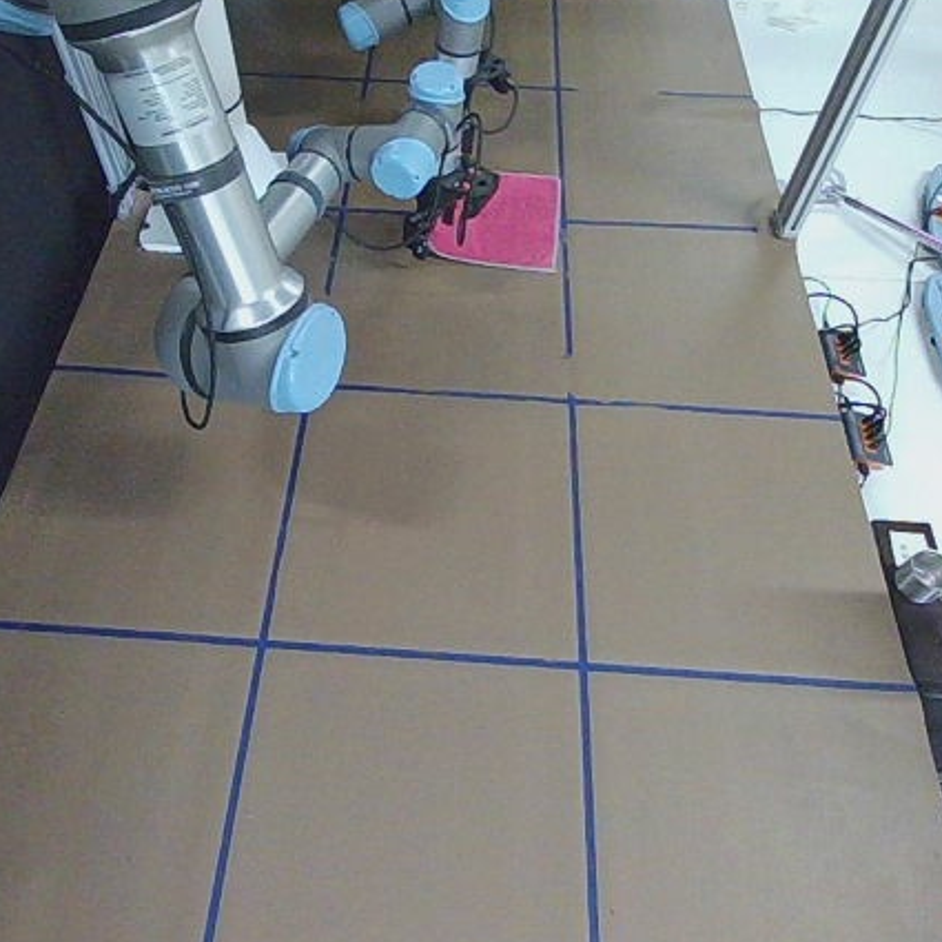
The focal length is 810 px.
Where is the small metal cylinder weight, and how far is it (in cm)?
(929, 575), 108.8 cm
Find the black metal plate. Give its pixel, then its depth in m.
(934, 637), 1.064 m
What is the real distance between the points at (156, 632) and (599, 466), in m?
0.640
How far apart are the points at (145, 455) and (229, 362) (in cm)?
41.1
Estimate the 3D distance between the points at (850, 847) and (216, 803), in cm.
70.1
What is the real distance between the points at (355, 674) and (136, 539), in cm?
35.5
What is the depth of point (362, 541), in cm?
110.0
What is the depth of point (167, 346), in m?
0.886
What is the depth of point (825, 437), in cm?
119.4
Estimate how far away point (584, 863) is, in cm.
88.4
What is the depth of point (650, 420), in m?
1.217
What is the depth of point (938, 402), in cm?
136.0
